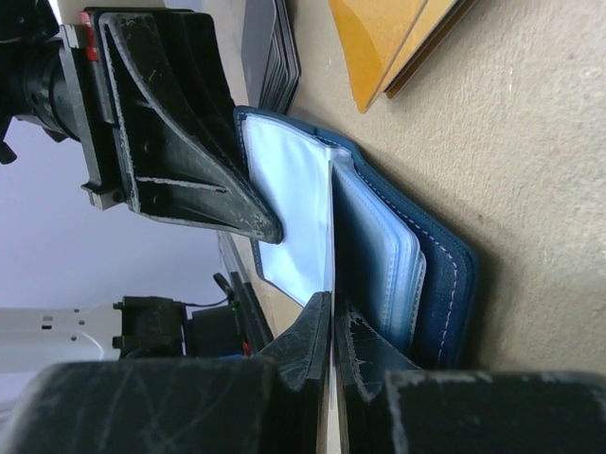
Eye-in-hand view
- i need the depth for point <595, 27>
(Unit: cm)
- Around 5.8 centimetres.
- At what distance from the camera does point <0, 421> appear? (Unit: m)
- Around 0.765 metres.
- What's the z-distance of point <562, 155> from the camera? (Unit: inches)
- Around 2.6 inches.
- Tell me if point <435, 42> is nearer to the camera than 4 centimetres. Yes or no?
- No.
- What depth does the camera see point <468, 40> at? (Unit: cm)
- Around 8.5 centimetres.
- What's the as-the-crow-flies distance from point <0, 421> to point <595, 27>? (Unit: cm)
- Around 98.6 centimetres.
